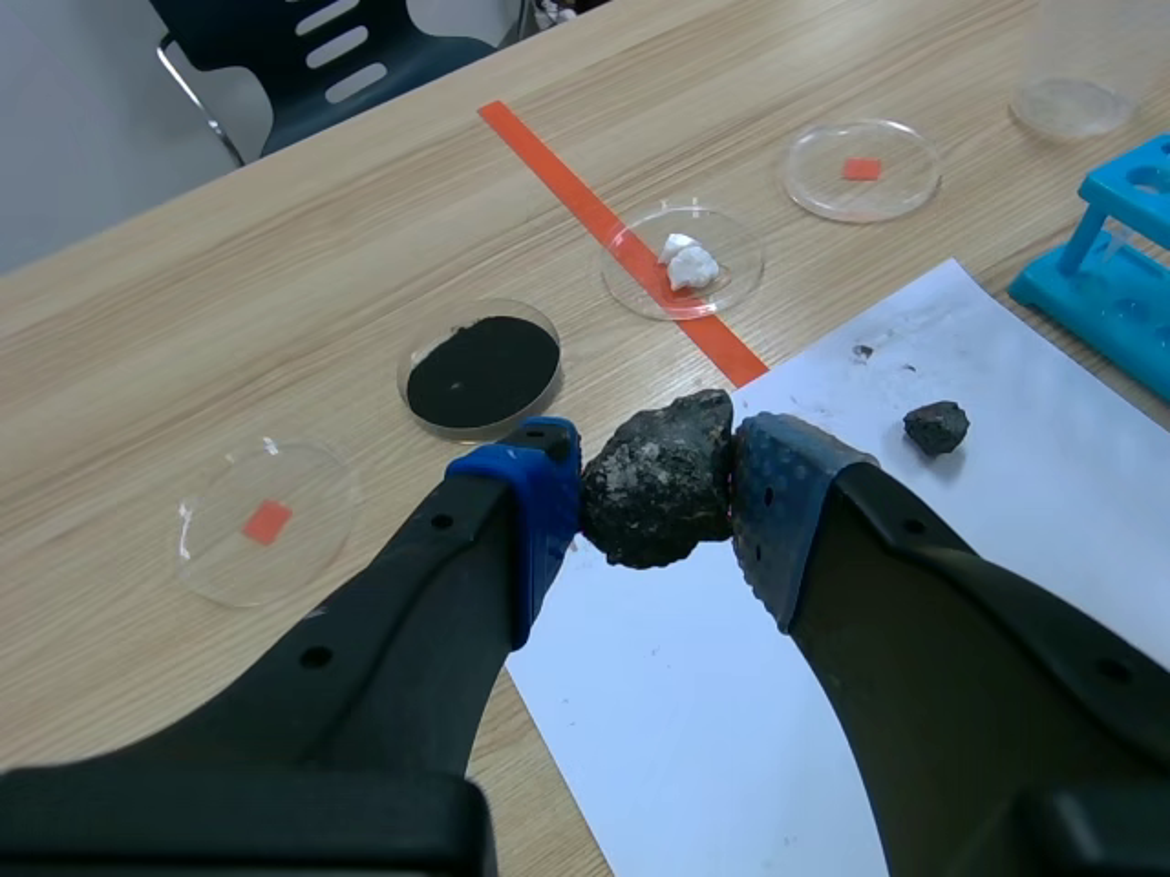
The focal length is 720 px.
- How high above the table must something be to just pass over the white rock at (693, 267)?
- 0.016m
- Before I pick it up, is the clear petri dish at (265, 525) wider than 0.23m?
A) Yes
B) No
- B
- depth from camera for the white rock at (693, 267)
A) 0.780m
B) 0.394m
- B
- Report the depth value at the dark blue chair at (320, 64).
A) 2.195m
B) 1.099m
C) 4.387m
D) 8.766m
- B
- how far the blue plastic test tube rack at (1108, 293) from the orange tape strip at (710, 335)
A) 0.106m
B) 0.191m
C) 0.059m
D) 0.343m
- B
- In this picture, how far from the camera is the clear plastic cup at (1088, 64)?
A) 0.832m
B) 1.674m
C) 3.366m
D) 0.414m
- D
